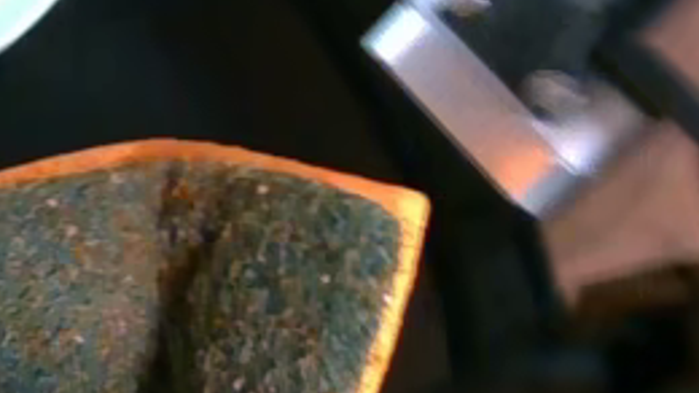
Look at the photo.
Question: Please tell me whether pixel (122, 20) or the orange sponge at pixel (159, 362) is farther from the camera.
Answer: pixel (122, 20)

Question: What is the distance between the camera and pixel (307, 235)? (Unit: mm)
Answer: 85 mm

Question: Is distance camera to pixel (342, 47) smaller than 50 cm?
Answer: yep

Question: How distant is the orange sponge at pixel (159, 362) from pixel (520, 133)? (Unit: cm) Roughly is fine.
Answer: 8 cm

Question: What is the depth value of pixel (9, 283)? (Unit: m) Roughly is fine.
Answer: 0.08 m

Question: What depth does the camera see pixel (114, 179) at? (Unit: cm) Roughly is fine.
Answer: 8 cm

